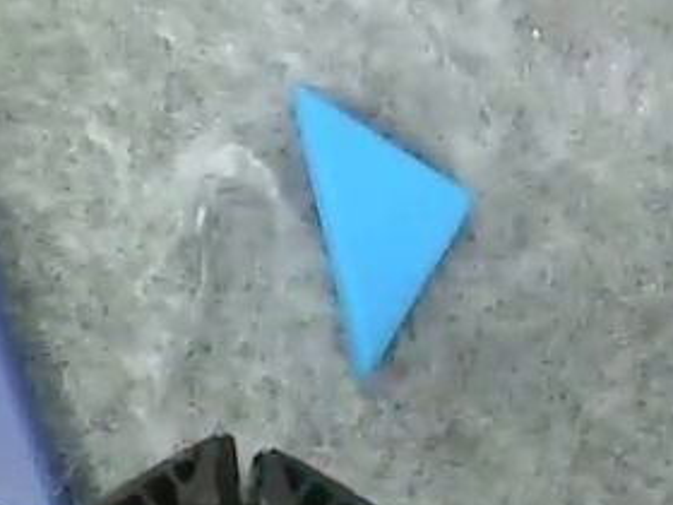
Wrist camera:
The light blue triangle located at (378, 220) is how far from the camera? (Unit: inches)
Estimated at 6.9 inches.
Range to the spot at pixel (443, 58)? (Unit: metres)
I'd estimate 0.187 metres.
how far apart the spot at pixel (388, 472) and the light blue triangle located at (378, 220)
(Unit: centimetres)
Somewhere around 4.2 centimetres.
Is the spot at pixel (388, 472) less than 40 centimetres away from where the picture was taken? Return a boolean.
True
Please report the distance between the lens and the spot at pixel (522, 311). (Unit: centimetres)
The spot at pixel (522, 311) sits about 18.3 centimetres away.
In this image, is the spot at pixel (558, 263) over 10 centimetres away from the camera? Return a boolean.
True
